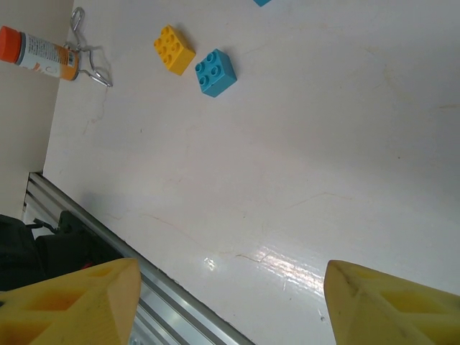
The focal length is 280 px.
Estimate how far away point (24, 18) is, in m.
0.547
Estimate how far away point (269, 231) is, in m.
0.242
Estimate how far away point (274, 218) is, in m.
0.239
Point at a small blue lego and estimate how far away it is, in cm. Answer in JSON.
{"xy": [215, 72], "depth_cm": 26.7}
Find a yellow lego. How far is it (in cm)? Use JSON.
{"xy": [174, 49], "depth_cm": 30.7}
